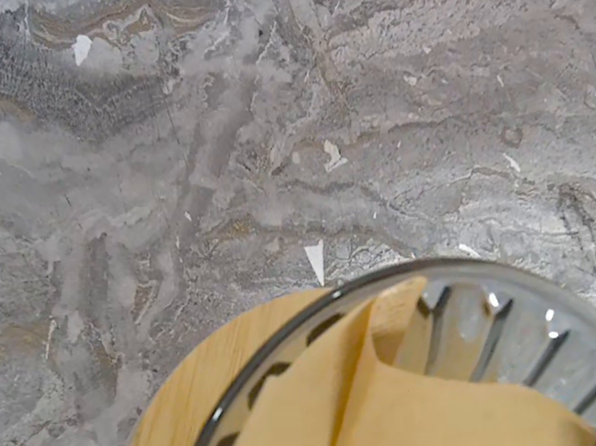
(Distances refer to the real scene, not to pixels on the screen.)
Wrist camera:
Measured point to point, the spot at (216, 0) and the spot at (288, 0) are 3.6 cm apart.
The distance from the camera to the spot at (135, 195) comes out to 27.8 cm.
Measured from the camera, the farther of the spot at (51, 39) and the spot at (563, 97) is the spot at (563, 97).
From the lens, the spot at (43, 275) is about 25.7 cm away.
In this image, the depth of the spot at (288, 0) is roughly 32.5 cm.
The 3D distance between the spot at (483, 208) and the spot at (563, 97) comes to 8.5 cm.
